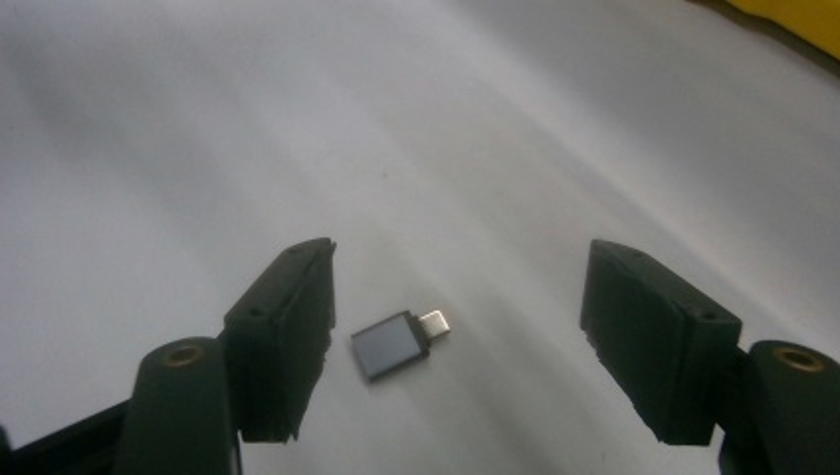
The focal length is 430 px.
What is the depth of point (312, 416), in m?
0.116
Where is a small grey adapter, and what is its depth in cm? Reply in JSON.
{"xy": [397, 343], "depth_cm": 11.9}
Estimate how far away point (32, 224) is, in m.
0.141
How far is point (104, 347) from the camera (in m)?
0.124
